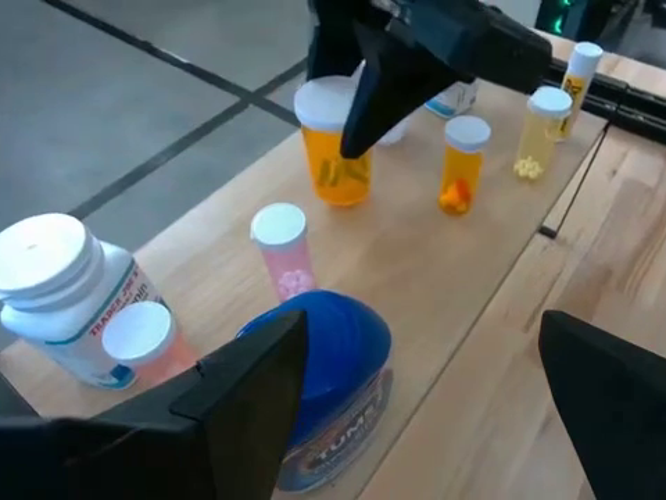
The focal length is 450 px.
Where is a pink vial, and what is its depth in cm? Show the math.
Pixel: (283, 249)
Edges: (262, 257), (306, 240)
Size in pixels = sqrt((306 - 262)^2 + (257 - 240)^2) = 47 px
Physical size: about 2.3 cm
Depth = focal length * physical size / size in pixels = 450 * 2.3 / 47 = 22.0 cm
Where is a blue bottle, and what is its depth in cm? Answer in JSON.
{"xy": [321, 375], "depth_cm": 14.0}
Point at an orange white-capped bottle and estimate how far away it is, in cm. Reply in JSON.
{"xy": [335, 146], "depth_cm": 26.1}
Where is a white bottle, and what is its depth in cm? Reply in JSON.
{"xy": [53, 290], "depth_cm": 17.5}
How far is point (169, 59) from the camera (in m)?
2.340
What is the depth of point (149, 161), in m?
1.831
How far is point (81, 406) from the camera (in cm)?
22.1
